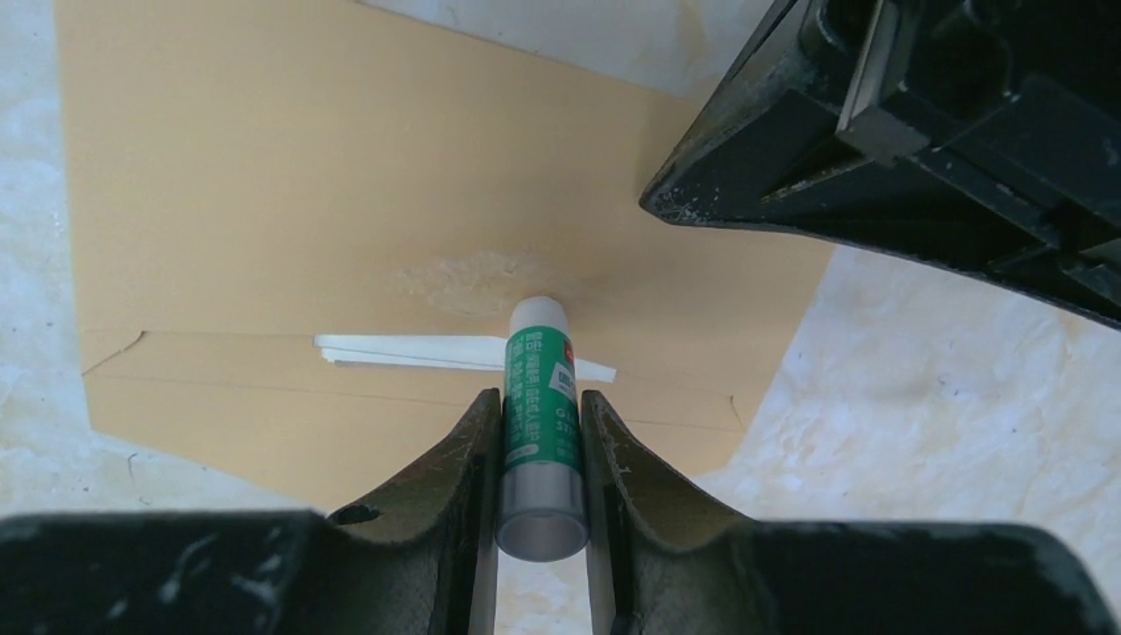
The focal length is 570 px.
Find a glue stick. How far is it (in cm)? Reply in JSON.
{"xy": [542, 521], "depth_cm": 8.4}
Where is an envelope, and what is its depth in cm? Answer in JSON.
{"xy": [352, 172], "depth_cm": 14.9}
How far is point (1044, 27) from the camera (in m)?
0.065
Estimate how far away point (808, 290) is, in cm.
20.3
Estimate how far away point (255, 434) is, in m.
0.179
